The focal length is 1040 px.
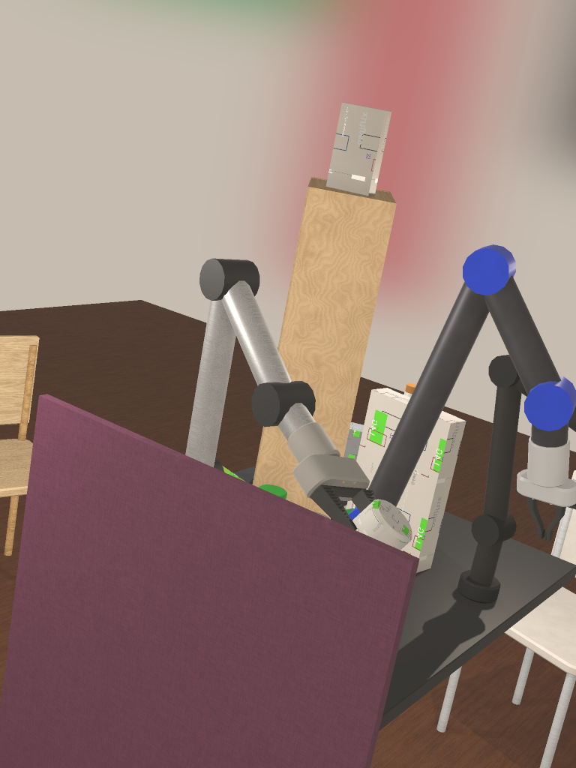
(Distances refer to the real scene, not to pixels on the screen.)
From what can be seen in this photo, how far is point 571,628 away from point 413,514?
49.67 inches

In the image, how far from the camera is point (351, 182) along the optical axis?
211.8cm

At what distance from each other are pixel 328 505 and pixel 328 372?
0.551 metres

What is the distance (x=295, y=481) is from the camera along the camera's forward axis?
2.223 m

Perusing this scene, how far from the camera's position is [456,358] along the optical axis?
5.997 ft

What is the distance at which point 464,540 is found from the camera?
2355 millimetres

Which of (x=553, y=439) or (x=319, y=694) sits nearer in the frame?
(x=319, y=694)

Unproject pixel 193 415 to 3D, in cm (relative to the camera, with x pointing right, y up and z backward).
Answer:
(-18.0, -5.9, -198.0)

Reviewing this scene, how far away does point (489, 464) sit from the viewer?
2.030 m

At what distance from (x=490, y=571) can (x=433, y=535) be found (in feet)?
0.470

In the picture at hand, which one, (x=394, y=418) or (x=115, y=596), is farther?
(x=394, y=418)

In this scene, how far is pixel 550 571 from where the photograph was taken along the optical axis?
2272mm

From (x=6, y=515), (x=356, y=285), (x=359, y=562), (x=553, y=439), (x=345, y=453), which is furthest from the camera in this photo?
(x=6, y=515)

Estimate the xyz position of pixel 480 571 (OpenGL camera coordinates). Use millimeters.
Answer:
(379, -370, -2059)

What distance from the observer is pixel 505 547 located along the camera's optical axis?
2.361m

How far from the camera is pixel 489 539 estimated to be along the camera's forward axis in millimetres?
2026

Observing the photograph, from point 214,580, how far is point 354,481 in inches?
11.05
